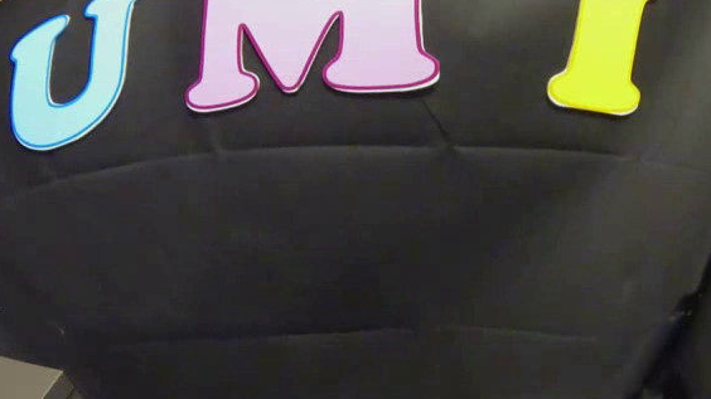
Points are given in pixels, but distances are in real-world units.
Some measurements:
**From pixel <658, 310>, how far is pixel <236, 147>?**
67.8 cm.

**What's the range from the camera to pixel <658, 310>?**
47.8 cm.

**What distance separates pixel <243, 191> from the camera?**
52.3 cm.

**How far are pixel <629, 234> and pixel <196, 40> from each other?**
67.6 cm.

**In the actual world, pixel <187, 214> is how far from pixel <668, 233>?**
68.6 cm.

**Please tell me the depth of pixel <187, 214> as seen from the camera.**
53.4 cm.

